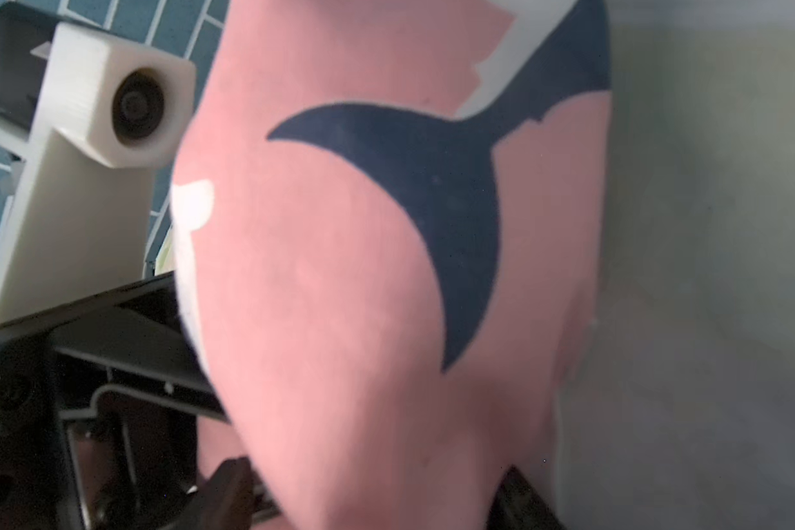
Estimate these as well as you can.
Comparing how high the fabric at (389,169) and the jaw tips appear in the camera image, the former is higher.
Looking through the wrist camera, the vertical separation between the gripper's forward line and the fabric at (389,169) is 6.7 cm up.
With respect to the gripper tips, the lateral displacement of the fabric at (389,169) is 0.5 cm to the right.
